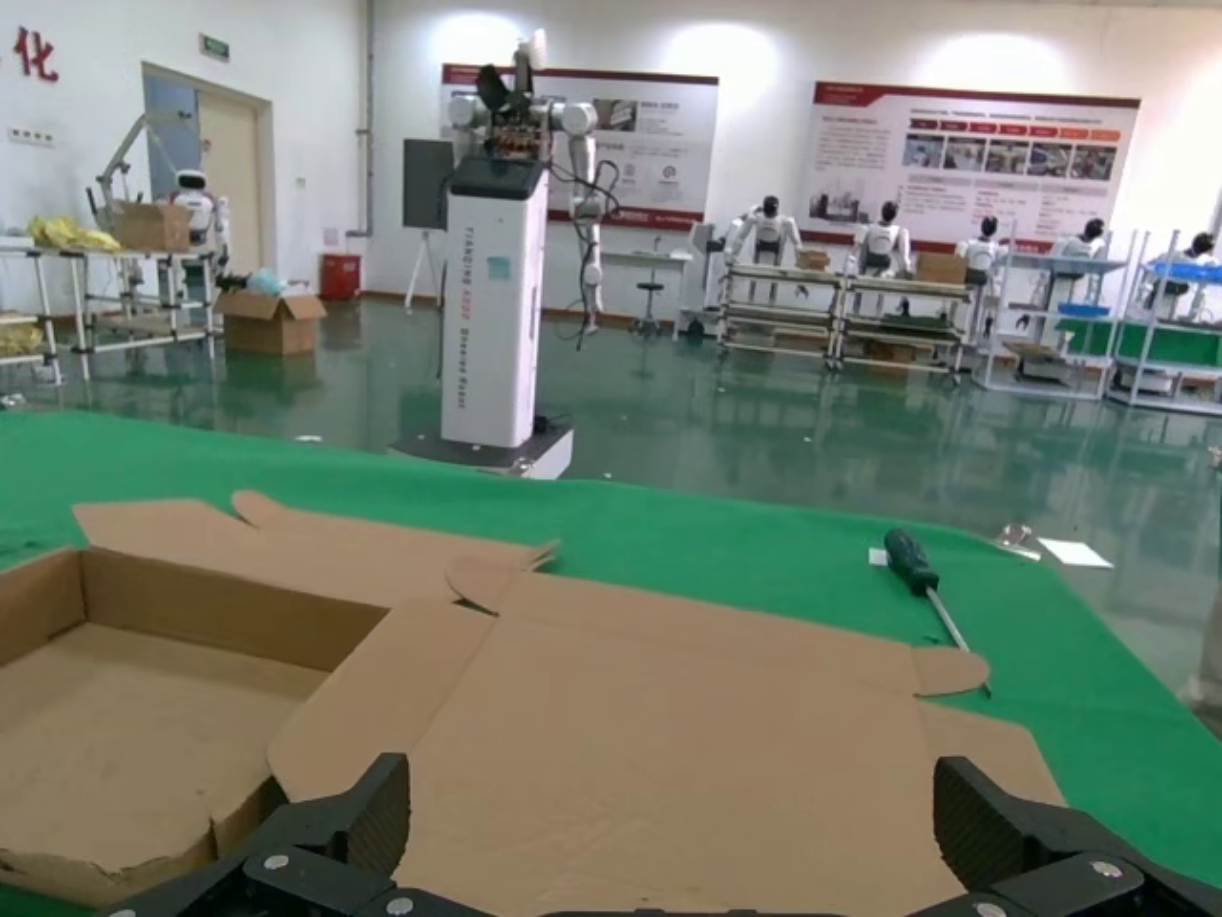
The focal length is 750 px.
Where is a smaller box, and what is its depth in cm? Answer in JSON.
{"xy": [936, 268], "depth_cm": 582.6}
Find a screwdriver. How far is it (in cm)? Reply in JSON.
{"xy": [905, 554], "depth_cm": 68.1}
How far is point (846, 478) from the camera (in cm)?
338.5
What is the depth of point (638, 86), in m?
6.122
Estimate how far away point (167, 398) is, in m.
3.723
